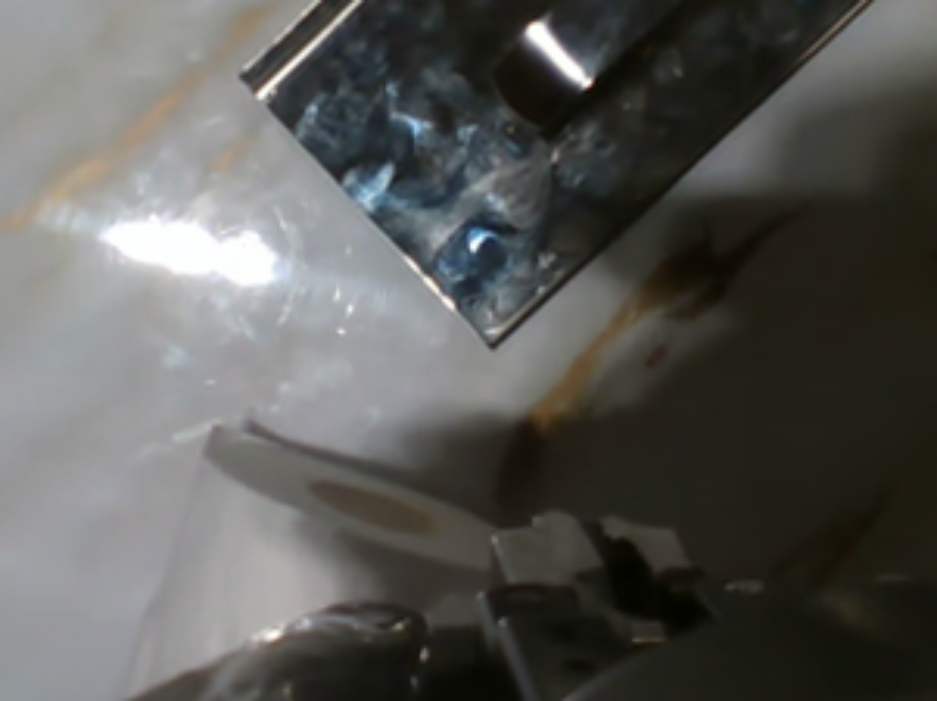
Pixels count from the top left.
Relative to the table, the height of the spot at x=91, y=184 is 0.0 centimeters.
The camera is 38.6 centimeters above the table.
